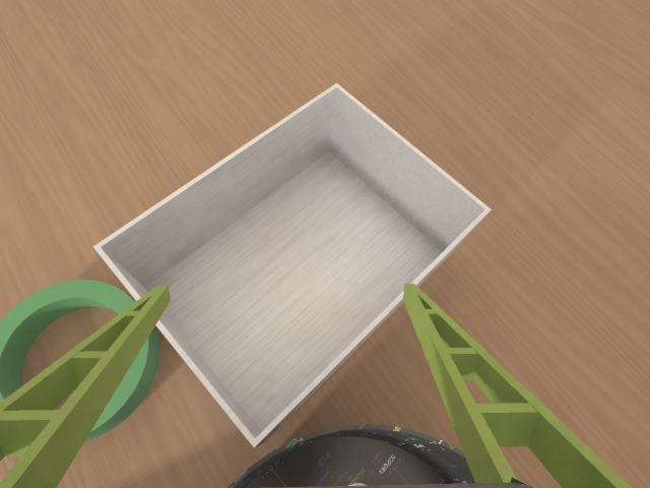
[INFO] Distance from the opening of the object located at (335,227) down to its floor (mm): 74 mm
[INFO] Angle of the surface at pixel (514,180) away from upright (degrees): 90 deg
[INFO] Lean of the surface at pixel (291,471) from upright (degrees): 90 deg
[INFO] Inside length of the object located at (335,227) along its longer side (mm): 188 mm
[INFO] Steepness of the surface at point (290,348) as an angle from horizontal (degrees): 0 deg
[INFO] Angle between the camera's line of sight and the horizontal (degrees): 65 deg
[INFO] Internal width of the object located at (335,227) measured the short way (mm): 135 mm
